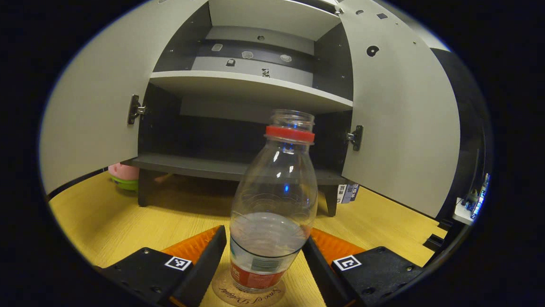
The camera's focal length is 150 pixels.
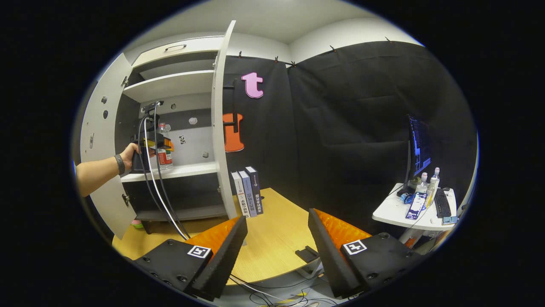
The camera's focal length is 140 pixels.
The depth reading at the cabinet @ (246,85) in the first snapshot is 0.278 metres.
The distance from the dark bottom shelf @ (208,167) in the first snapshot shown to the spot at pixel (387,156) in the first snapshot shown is 0.351 metres.
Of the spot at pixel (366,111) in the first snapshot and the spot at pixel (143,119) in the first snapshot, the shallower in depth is the spot at pixel (143,119) in the first snapshot.
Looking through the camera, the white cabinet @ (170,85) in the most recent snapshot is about 0.431 metres away.
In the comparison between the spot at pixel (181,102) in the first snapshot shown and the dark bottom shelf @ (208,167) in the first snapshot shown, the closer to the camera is the dark bottom shelf @ (208,167) in the first snapshot shown.
